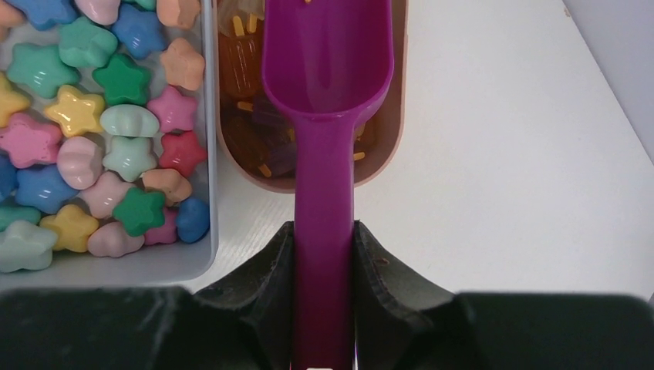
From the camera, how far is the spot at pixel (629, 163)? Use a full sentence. The spot at pixel (629, 163) has a depth from the camera of 0.363 metres.
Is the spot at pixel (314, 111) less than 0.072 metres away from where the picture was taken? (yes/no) no
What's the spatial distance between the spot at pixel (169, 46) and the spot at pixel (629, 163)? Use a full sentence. The distance of the spot at pixel (169, 46) from the spot at pixel (629, 163) is about 0.458 metres.
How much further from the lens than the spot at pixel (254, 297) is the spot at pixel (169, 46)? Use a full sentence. Compared with the spot at pixel (254, 297), the spot at pixel (169, 46) is farther from the lens by 0.092 metres.
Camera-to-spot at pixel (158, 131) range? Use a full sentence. Seen from the camera, the spot at pixel (158, 131) lies at a depth of 0.174 metres.
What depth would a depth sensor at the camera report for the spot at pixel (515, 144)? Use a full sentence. From the lens, the spot at pixel (515, 144) is about 0.292 metres away.
